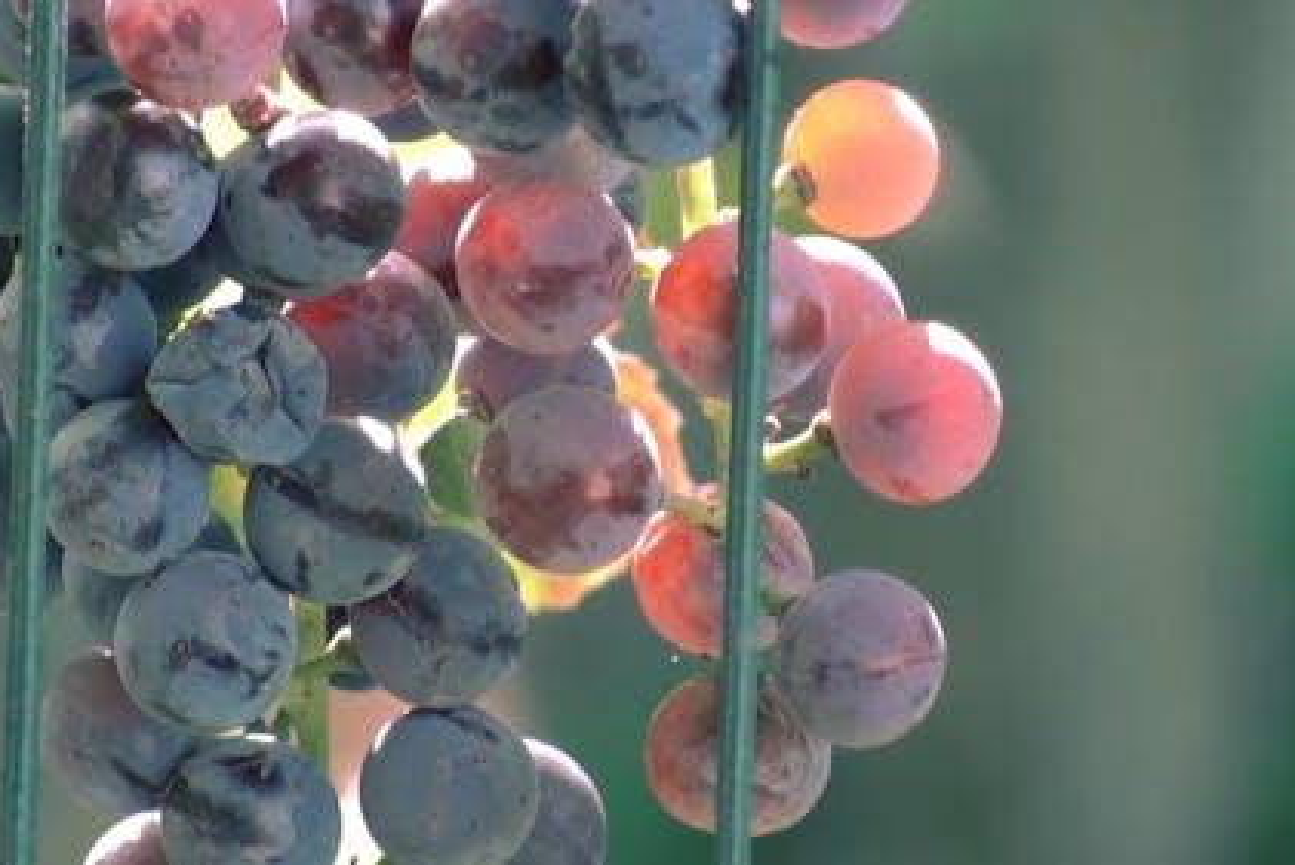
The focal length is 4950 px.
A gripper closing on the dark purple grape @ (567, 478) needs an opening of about 0.6 inches.
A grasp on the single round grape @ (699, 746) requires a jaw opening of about 0.6 inches.
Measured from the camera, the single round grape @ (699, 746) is 16.7 inches away.
